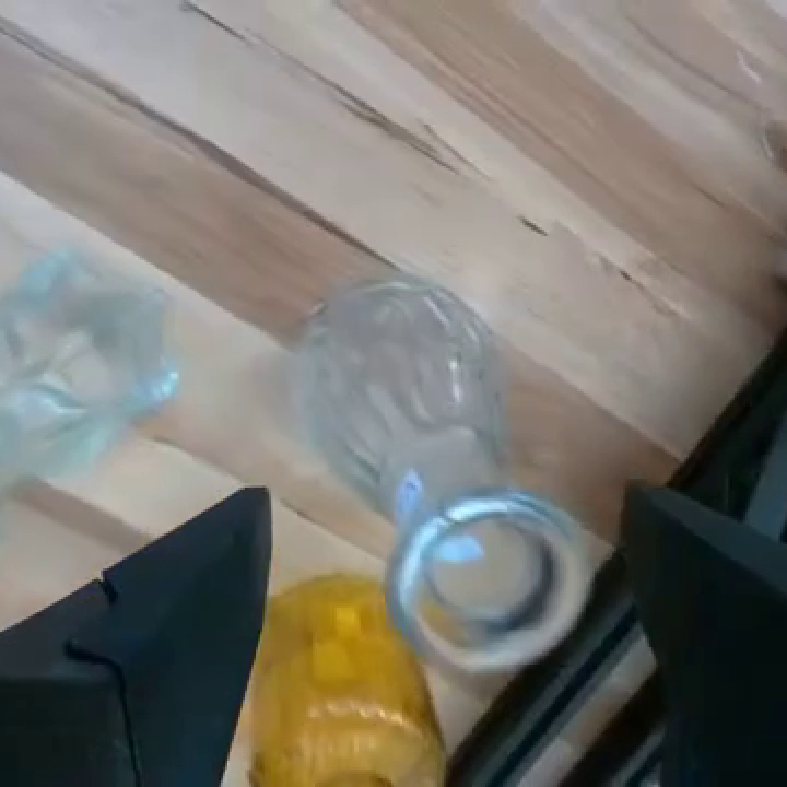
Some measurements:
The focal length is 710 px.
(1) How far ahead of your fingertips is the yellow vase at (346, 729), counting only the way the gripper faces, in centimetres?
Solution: Roughly 6.5 cm ahead of the tips.
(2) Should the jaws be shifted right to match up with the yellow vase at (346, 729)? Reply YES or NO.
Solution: NO
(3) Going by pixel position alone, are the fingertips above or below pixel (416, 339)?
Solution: In the 2D image, the fingertips are below pixel (416, 339).
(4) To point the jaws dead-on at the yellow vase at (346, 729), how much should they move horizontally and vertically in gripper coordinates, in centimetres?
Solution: You'd move 2.1 cm to the left and 11.0 cm down.
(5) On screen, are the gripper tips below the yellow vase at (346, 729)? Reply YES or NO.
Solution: NO.
